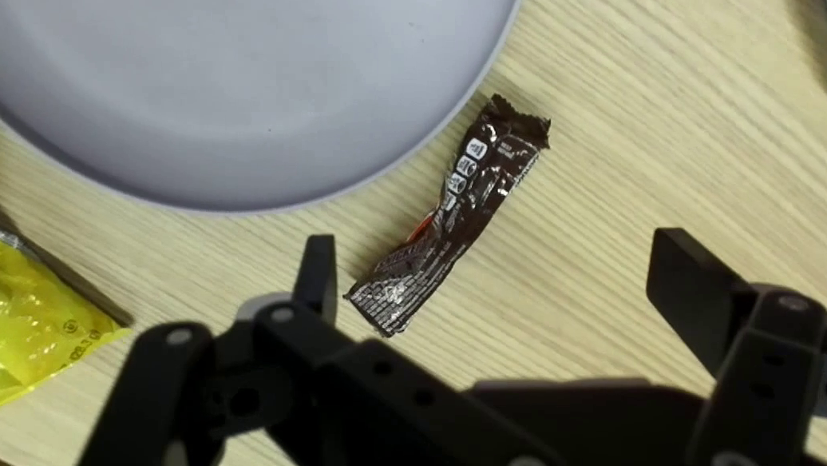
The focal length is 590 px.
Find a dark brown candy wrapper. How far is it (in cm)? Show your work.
Position in the image: (504, 141)
Endpoints: (368, 319), (525, 114)
Apparent size = sqrt((525 - 368)**2 + (319 - 114)**2) = 258 px
Real size ~ 11.9 cm
Distance = focal length * real size / apparent size = 590 * 11.9 / 258 = 27.2 cm
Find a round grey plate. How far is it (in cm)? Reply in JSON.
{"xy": [227, 52], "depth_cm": 25.8}
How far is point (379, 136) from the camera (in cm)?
26.3
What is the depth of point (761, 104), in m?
0.261
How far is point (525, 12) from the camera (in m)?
0.250
